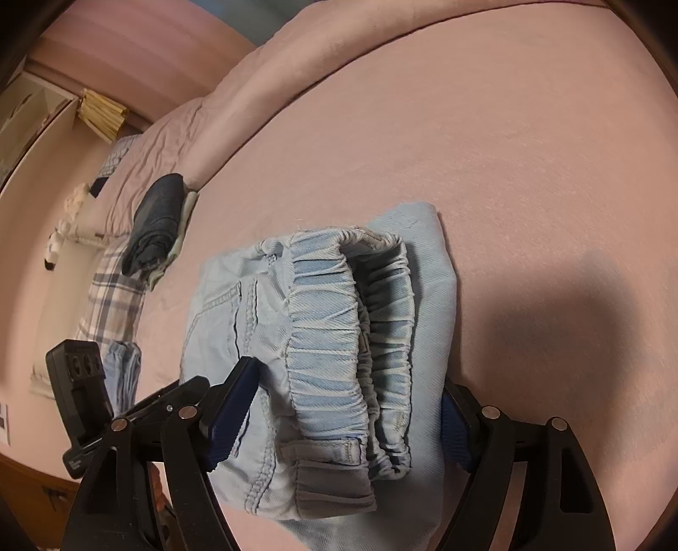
<question>Give me the depth of the spot at pixel (461,331). Use mm. Tell me briefly.</question>
<answer>The depth of the spot at pixel (461,331) is 95 mm.</answer>
<question>Is the spot at pixel (521,192) at less than 40 mm from the camera?</question>
<answer>no</answer>
<question>How far into the scene is the spot at pixel (279,221), counting from the camera? Use mm. Use a full sentence.</question>
<answer>The picture puts the spot at pixel (279,221) at a depth of 215 mm.</answer>
<question>The spot at pixel (509,428) is how far from the spot at pixel (279,221)? Use mm. Use a full sentence.</question>
<answer>A string stretched from the spot at pixel (279,221) to the spot at pixel (509,428) would measure 212 mm.</answer>
